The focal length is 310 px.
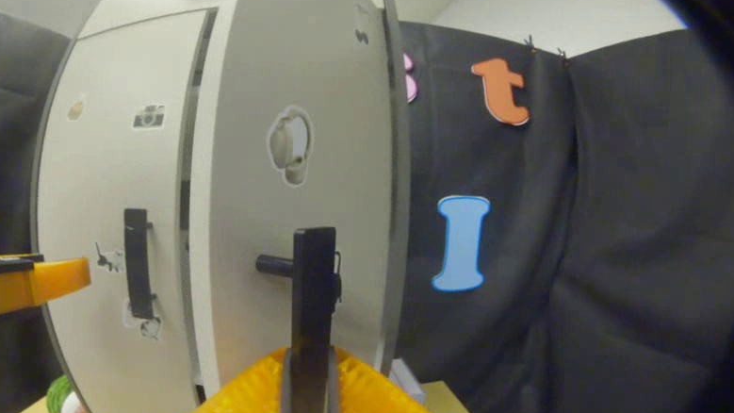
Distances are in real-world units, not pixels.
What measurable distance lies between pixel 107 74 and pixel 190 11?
5.61 inches

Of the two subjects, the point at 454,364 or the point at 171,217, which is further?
the point at 454,364

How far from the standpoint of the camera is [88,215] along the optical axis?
219mm

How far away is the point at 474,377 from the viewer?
760 millimetres

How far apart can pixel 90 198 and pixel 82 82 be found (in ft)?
0.61

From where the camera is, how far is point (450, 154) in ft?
2.69

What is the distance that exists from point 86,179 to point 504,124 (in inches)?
38.49

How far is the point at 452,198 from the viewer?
797 mm

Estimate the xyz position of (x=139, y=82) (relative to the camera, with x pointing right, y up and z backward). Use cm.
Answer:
(-24.1, 16.6, -23.8)

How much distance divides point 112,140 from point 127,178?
0.06 meters

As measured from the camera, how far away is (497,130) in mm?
826

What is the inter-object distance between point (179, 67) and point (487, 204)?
2.545 feet

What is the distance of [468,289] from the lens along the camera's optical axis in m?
0.76

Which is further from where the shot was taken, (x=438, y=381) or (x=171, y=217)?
(x=438, y=381)

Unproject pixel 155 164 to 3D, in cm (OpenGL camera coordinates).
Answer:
(-20.3, 5.1, -24.0)

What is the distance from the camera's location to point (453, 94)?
85.3cm

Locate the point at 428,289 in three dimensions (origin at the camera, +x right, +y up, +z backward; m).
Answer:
(0.169, -0.245, -0.762)

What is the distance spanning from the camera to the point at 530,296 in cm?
77.7

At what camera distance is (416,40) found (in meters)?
0.90

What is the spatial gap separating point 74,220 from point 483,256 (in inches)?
33.64

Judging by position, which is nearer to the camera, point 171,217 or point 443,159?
point 171,217
